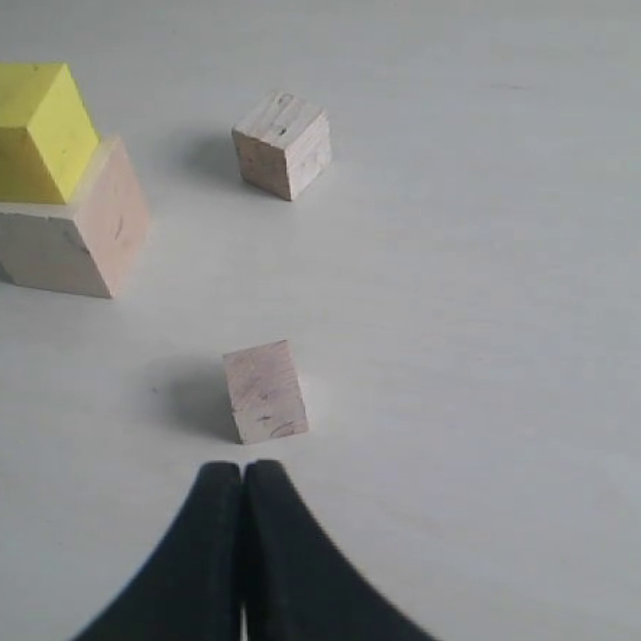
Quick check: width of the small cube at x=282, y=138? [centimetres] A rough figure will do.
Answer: It's about 8 centimetres across.
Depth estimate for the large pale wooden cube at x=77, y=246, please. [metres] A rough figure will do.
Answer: Roughly 0.46 metres from the viewpoint.
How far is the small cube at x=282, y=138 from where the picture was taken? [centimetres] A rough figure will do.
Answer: Looks like 49 centimetres.
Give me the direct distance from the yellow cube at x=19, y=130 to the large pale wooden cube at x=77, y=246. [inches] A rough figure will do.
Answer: 3 inches or so.
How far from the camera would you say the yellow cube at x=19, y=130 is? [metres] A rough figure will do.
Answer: Depth: 0.40 metres.
